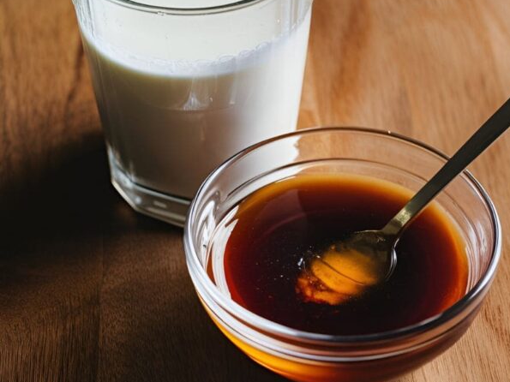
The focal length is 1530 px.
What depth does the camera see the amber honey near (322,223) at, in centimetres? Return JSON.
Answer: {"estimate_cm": 50.6}
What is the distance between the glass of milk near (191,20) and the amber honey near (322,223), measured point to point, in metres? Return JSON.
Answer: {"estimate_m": 0.080}
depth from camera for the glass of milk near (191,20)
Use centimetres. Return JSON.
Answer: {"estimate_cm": 49.6}
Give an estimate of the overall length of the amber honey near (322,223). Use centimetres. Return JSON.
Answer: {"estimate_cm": 7.9}
